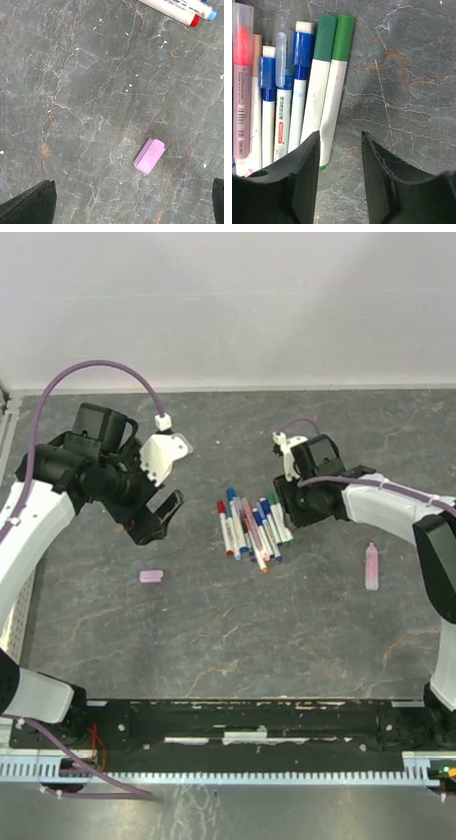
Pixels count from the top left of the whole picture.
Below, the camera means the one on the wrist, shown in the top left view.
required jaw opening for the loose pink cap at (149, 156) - 2.3 cm
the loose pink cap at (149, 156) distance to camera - 31.4 cm
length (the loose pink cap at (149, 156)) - 4.4 cm
